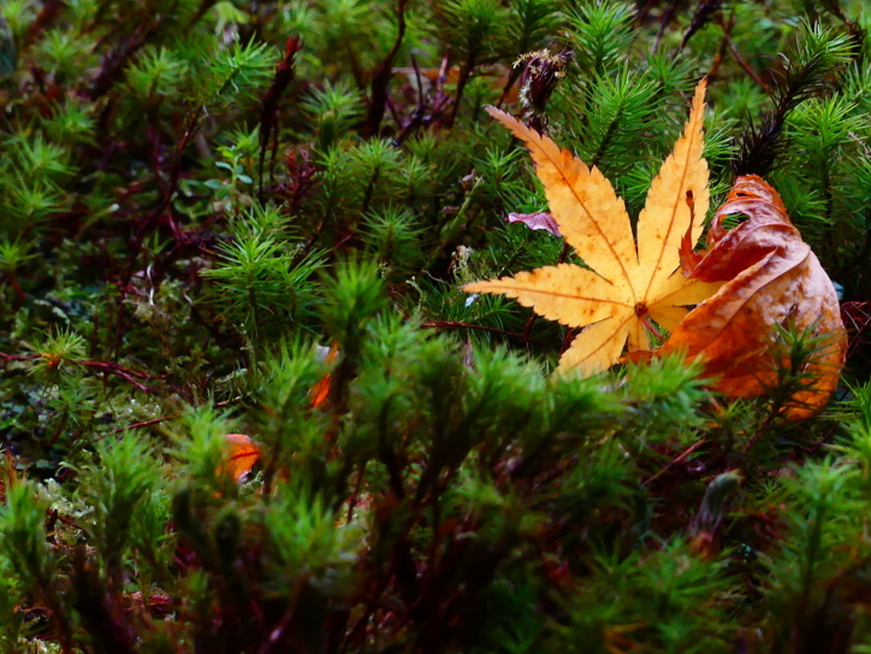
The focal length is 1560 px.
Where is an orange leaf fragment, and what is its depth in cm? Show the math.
Pixel: (614, 247)
Edge pixels: (572, 370), (704, 80)
Span in the image = √((704 − 572)² + (370 − 80)²) = 319 px
Actual span ≈ 5.2 cm
Distance = focal length × actual span / span in the image = 1560 × 5.2 / 319 = 25.4 cm
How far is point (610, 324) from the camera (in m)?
0.26
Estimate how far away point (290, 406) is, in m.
0.23
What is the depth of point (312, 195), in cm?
30.2
